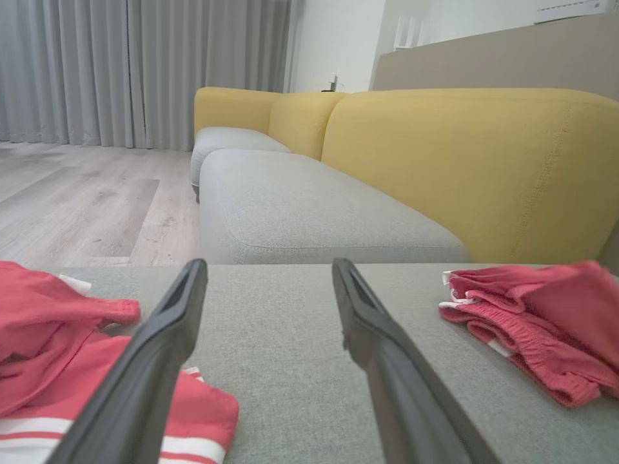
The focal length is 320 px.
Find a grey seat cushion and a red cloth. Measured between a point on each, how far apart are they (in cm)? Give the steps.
Grey seat cushion: at (290, 211), depth ≈ 67.7 cm
Red cloth: at (556, 311), depth ≈ 24.4 cm
Offset across the image ≈ 22.4 cm
Depth offset = 67.7 - 24.4 = 43.3 cm
Distance = √(offset across the image² + depth offset²) = √(22.4² + 43.3²) = 48.8 cm
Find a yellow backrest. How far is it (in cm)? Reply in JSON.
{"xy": [510, 162], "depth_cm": 65.1}
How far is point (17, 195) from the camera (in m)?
1.642
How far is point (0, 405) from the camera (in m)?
0.174
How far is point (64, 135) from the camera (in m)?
3.154
